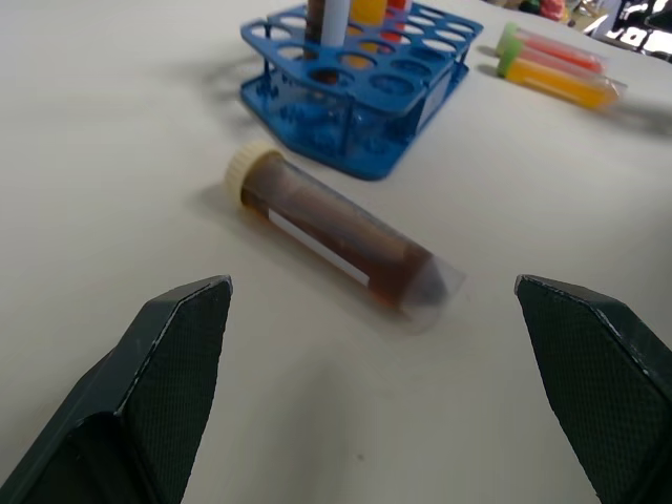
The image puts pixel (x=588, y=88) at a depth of 40.2 cm.
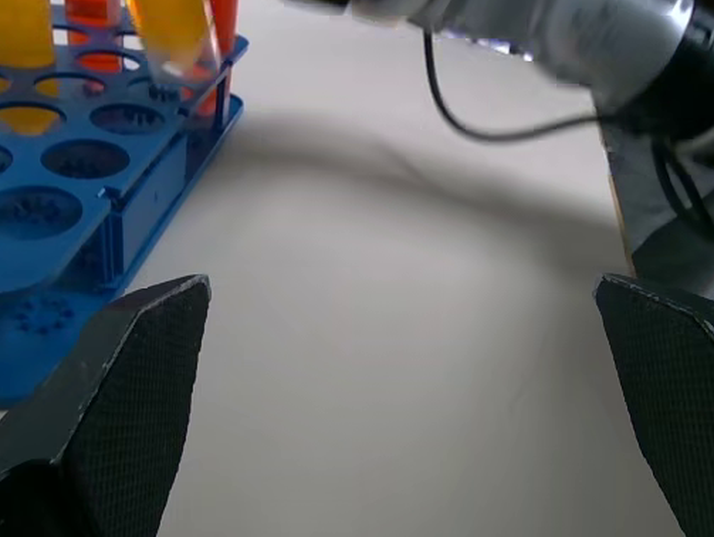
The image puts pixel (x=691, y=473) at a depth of 7.4 cm.
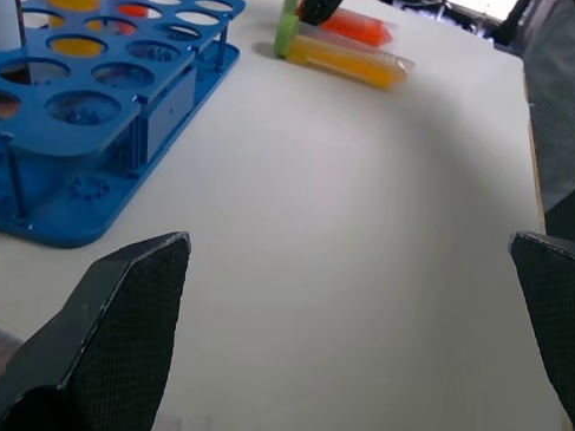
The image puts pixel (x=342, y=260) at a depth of 22.7 cm.
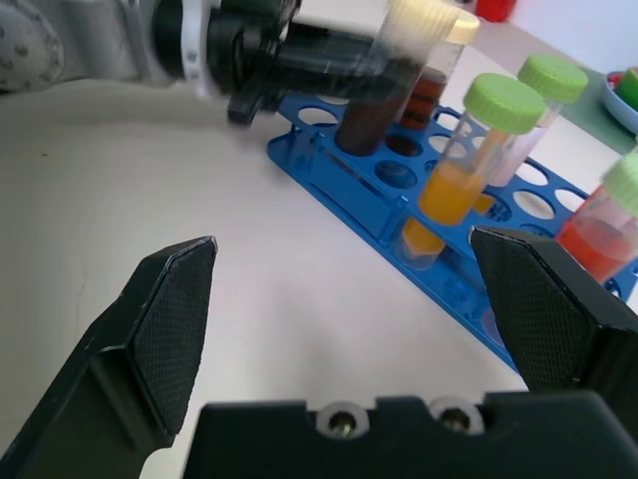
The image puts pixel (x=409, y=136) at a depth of 27.9 cm.
